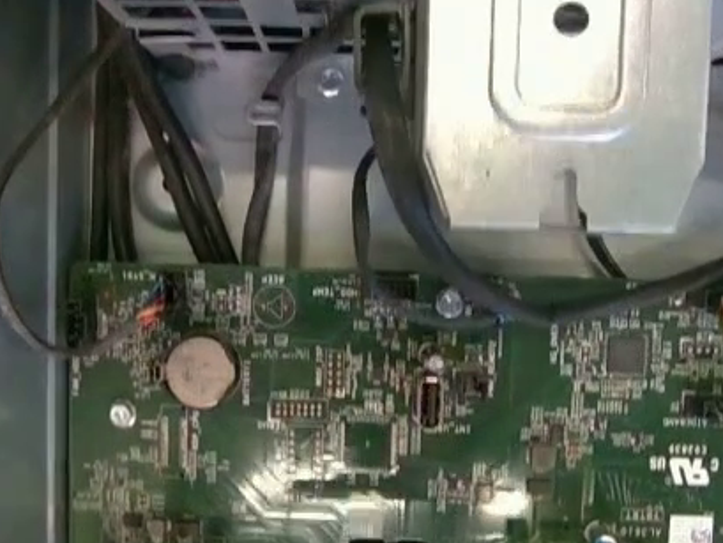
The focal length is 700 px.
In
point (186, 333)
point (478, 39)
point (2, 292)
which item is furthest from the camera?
point (186, 333)

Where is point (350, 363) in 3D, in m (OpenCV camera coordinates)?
(-0.003, 0.027, 0.203)

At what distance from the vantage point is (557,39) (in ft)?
0.393

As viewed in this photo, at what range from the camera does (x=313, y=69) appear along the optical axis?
21.0cm

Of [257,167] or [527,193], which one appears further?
[257,167]

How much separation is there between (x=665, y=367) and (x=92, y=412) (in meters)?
0.168

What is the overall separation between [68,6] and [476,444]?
170mm

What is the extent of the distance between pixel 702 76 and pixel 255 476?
0.153 metres

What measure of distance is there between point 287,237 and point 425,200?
0.300ft

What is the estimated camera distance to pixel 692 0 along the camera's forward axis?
0.394ft

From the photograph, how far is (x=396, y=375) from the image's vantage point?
0.667 feet

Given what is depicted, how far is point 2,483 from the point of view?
170 mm

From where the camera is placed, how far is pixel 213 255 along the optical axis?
212 millimetres

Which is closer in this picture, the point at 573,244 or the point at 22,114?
the point at 22,114

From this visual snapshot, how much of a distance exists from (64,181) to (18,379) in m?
0.058

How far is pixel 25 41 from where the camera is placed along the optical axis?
7.01 inches

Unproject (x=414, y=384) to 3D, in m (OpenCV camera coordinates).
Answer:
(0.015, 0.033, 0.203)

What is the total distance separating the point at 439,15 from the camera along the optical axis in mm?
120

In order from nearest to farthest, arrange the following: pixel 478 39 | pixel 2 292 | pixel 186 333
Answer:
1. pixel 478 39
2. pixel 2 292
3. pixel 186 333

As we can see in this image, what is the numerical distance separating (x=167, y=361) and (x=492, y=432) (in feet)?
0.314

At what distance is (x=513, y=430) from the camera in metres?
0.204

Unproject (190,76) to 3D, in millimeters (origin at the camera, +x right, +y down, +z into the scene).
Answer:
(-53, -60, 217)

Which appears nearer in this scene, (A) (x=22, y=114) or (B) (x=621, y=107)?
(B) (x=621, y=107)
